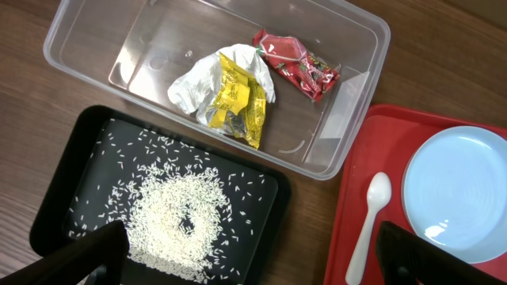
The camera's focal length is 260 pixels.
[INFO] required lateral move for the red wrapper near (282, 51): right
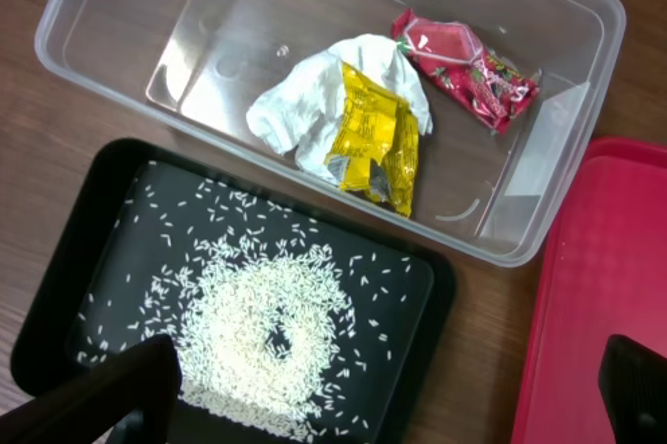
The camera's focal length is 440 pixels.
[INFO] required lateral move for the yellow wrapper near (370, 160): left
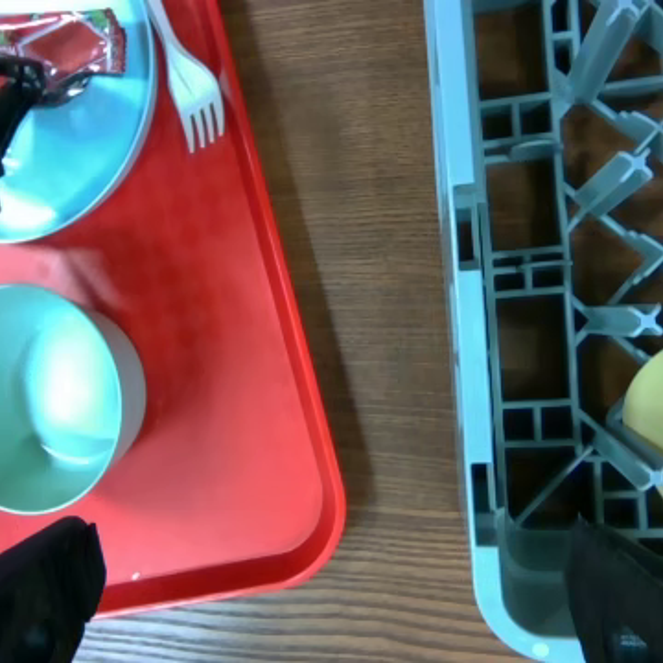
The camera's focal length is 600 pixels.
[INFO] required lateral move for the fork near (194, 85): left
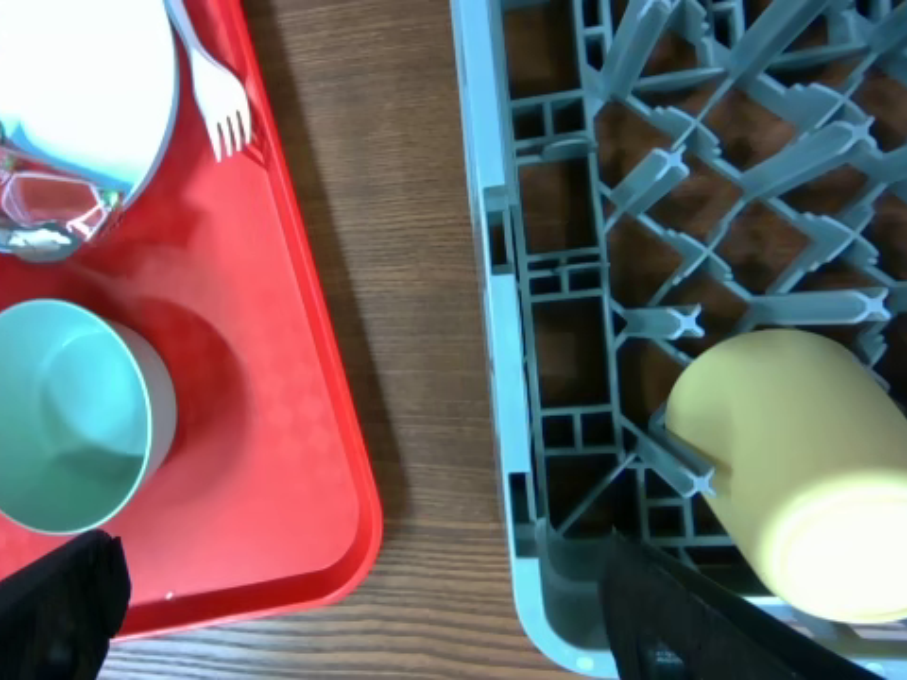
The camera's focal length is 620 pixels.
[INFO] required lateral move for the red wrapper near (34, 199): left
